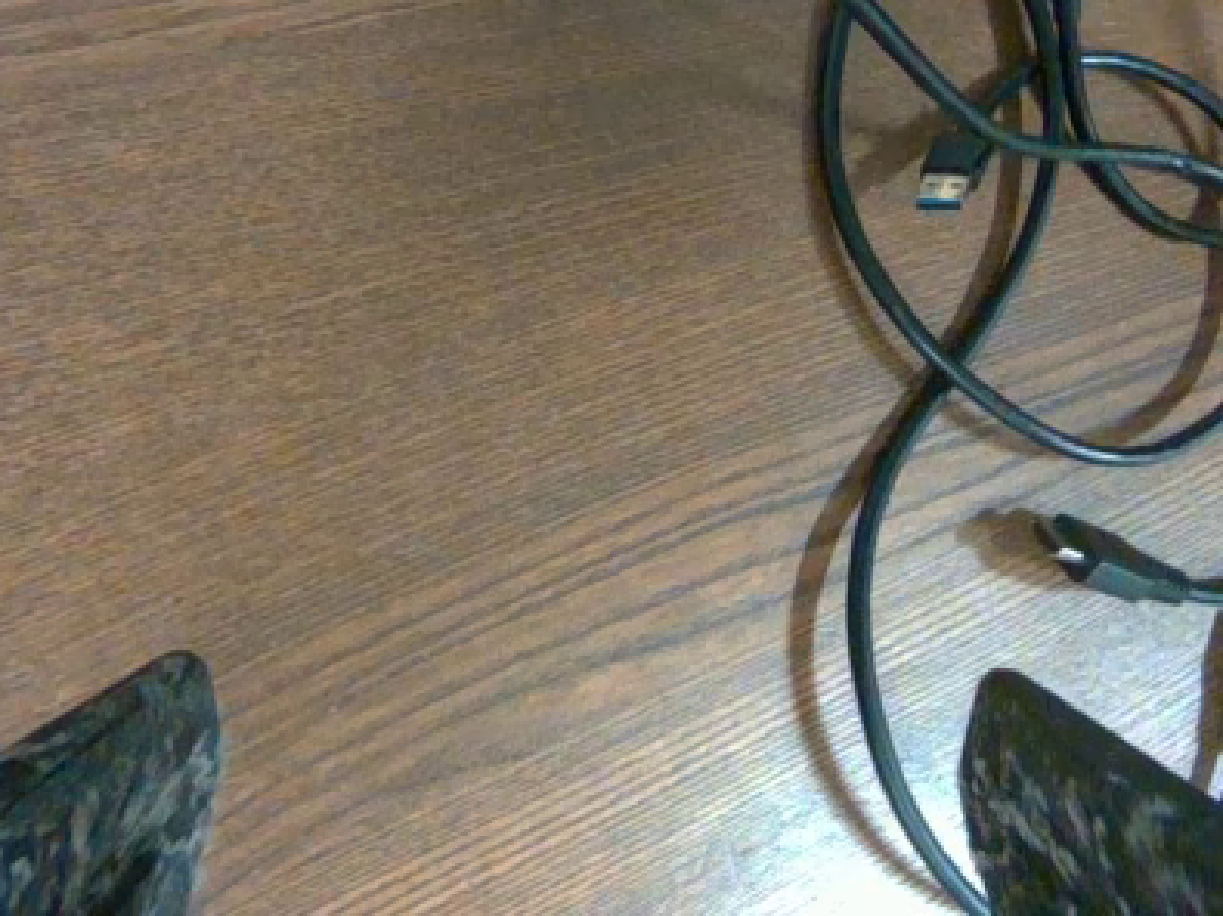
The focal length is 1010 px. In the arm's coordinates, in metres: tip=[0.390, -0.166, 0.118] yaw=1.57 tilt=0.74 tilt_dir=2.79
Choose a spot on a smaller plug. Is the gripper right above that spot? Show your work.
Smaller plug: at (1109, 564)
Where the gripper would land: (420, 646)
Offset right in the image: about 0.182 m
Offset up in the image: about 0.021 m
Image right, in the arm's axes = (cos(yaw), sin(yaw)) = (cos(1.57), sin(1.57)) = (0.001, 1.000)
Image up, in the arm's axes = (-sin(yaw), cos(yaw)) = (-1.000, 0.001)
Move = offset right * image right + offset up * image up = 0.182 * (0.001, 1.000) + 0.021 * (-1.000, 0.001) = (-0.021, 0.182) m
New position = tip + move = (0.390, -0.166) + (-0.021, 0.182) = (0.369, 0.016) m
Distance to move = sqrt((-0.021)^2 + 0.182^2) = 0.183 m
Lined up (within 0.02 m)? 0.183 >= 0.02, so no
